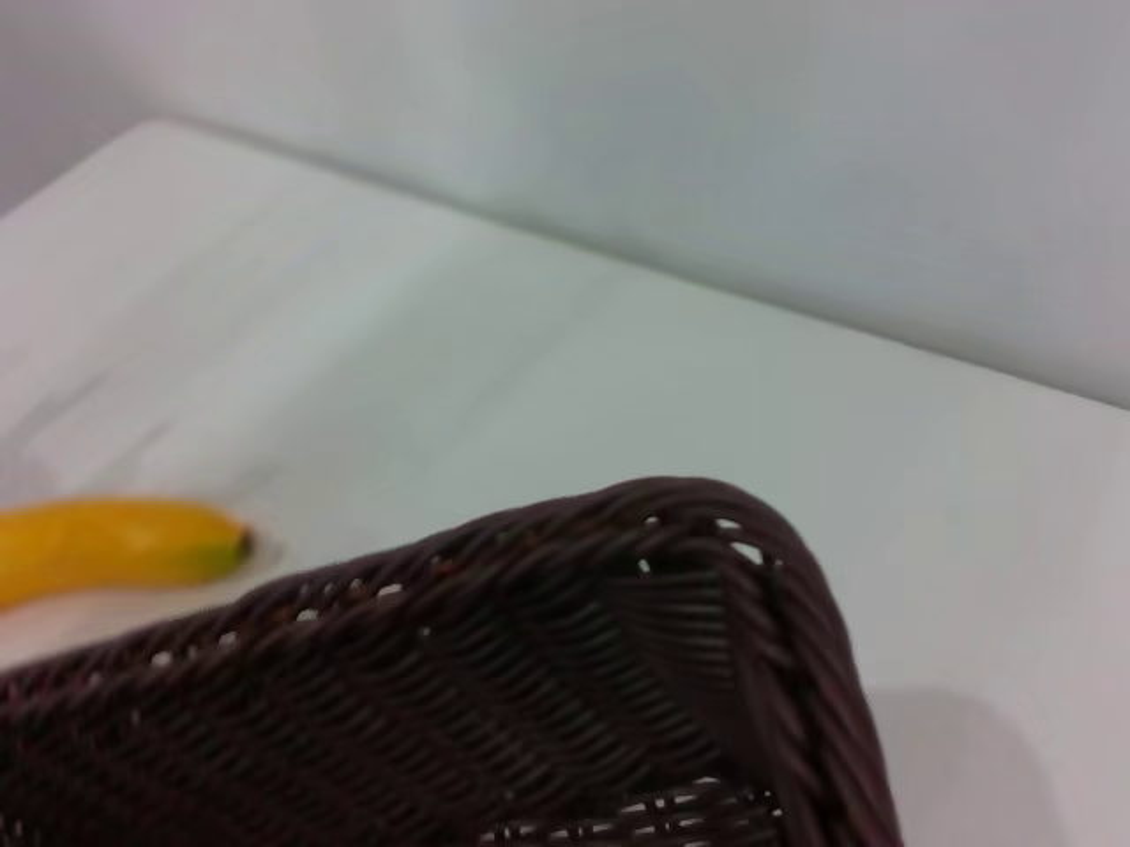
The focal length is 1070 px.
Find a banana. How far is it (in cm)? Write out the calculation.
Location: (73, 546)
Edge pixels: (117, 500), (128, 586)
Span in pixels = sqrt((128 - 117)^2 + (586 - 500)^2) = 87 px
Physical span ≈ 3.9 cm
Distance = focal length * physical span / span in pixels = 1070 * 3.9 / 87 = 48.0 cm
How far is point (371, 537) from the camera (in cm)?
48.4
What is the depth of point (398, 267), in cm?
62.7
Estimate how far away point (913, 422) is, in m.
0.450
